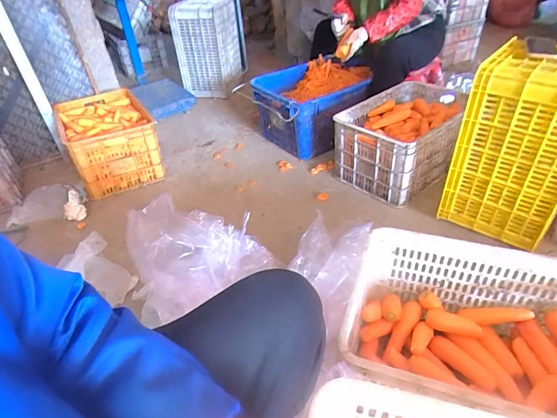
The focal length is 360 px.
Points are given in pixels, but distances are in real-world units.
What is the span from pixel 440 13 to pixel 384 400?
5.604ft

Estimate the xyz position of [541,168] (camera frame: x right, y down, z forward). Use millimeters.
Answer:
(703, -107, 955)

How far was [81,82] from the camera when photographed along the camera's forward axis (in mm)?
1821

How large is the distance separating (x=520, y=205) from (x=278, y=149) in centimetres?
101.4

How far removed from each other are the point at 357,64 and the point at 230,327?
1.606 metres

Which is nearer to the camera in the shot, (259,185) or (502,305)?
(502,305)

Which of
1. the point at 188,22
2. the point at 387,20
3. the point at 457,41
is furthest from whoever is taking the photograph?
the point at 457,41

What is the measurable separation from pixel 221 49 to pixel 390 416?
2.096 metres

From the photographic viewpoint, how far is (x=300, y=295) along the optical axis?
19.05 inches

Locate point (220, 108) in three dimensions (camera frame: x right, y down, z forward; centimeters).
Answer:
(-33.9, -58.7, 208.9)

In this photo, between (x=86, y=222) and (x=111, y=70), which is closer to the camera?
(x=86, y=222)

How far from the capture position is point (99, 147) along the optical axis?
4.601 feet

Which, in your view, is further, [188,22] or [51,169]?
[188,22]

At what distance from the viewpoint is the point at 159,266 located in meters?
0.860

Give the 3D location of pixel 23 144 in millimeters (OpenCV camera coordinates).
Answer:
(-1253, -315, 1757)

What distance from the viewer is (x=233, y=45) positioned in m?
2.255

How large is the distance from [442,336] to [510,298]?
0.171 metres

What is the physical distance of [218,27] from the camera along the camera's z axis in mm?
2131

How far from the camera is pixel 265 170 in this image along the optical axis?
152.7cm

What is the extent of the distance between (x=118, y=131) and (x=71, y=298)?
4.026 feet

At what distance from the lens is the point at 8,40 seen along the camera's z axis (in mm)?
1614

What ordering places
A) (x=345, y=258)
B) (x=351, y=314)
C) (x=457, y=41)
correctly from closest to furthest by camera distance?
1. (x=351, y=314)
2. (x=345, y=258)
3. (x=457, y=41)

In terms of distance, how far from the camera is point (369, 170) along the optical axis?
52.66 inches
